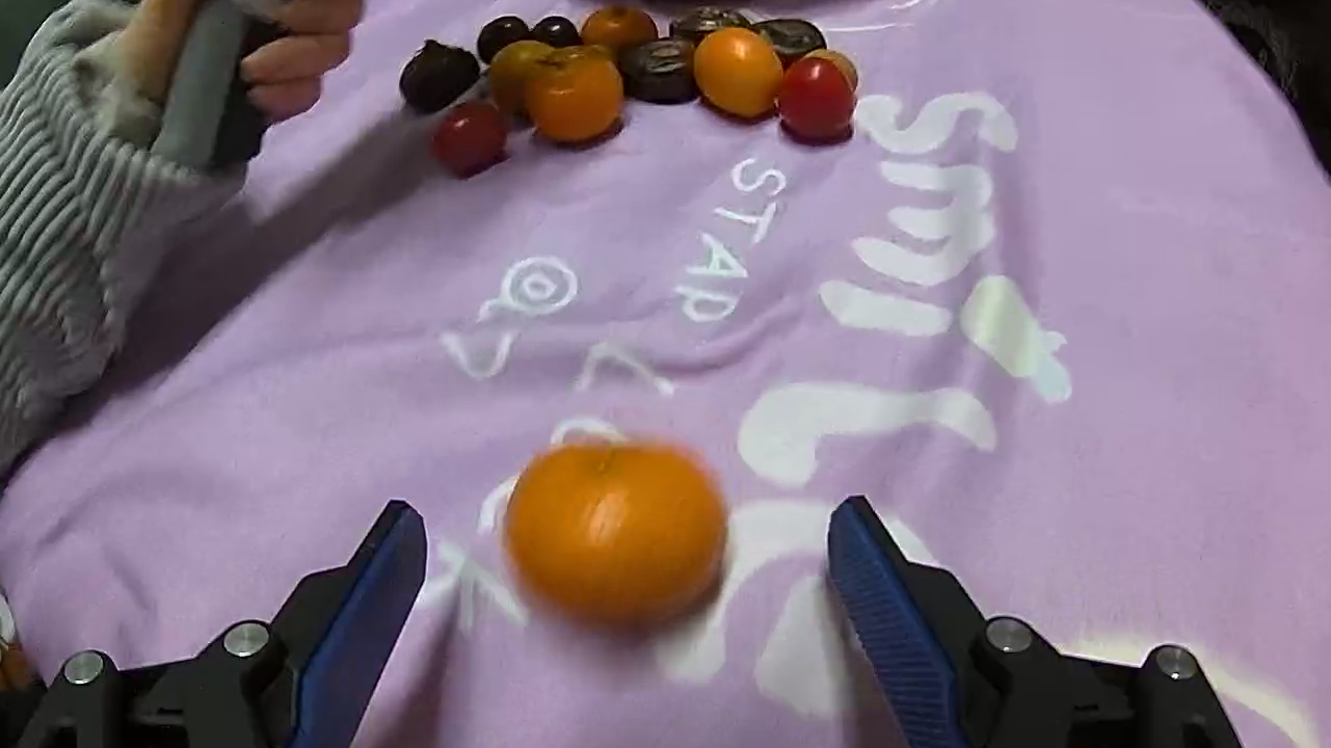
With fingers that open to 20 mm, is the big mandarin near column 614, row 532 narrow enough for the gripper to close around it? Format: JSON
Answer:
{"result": false}
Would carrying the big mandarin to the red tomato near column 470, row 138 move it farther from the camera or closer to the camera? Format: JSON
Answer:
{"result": "farther"}
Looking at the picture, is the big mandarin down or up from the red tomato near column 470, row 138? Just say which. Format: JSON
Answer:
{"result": "down"}
